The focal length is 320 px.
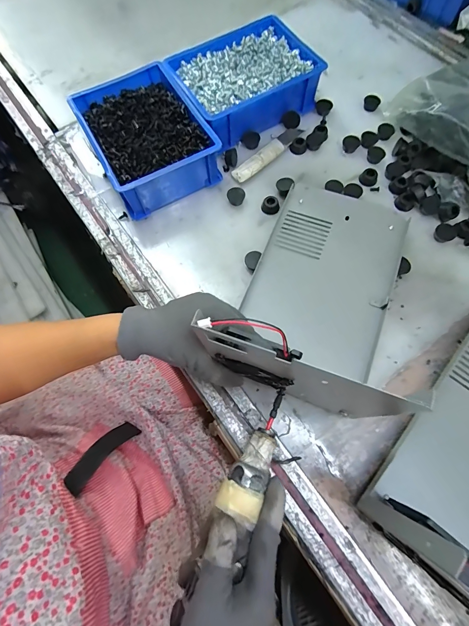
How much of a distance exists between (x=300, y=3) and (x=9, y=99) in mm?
554

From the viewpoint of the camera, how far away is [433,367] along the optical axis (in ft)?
1.158

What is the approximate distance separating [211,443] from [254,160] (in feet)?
1.344

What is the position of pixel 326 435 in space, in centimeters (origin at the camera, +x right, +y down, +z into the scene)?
(9.7, 12.9, 33.7)

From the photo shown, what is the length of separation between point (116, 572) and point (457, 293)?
473mm

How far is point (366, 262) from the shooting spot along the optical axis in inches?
15.00

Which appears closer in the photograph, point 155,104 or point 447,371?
point 447,371

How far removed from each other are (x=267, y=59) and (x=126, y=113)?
9.14 inches

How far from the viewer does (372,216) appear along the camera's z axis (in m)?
0.414

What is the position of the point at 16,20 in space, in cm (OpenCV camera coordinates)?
(-42.0, -56.5, 61.7)

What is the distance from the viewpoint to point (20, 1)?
629 millimetres

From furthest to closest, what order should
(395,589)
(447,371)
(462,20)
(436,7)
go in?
(436,7)
(462,20)
(447,371)
(395,589)

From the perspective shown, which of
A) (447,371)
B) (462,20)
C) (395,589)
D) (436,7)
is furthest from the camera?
(436,7)

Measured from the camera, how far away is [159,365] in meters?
0.447

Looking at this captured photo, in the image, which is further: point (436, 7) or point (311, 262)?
point (436, 7)

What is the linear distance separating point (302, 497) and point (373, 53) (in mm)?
679

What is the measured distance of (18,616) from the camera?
172mm

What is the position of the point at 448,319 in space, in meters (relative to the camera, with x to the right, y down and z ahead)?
(0.248, 0.008, 0.371)

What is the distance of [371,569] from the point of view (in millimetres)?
295

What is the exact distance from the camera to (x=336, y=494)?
319 mm

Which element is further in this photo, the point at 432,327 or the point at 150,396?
the point at 150,396

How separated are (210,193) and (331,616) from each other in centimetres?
75.4

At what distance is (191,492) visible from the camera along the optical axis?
15.47 inches
